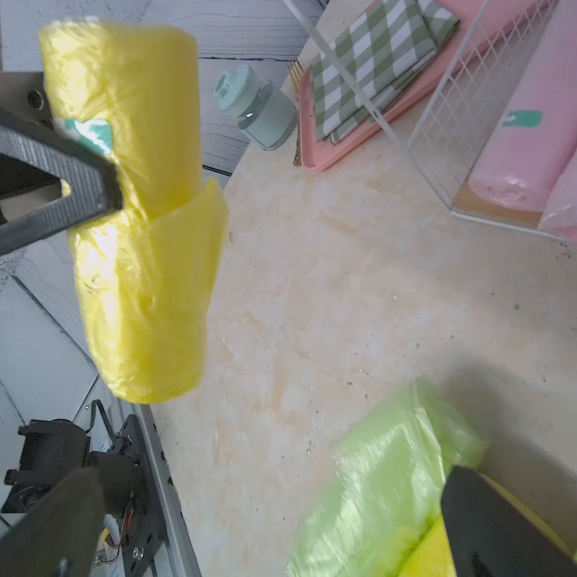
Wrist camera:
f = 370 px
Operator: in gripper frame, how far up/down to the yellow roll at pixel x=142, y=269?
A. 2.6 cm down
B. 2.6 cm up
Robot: B. 2.6 cm up
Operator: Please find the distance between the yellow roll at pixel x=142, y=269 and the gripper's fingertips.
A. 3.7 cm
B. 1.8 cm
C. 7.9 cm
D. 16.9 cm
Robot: C. 7.9 cm
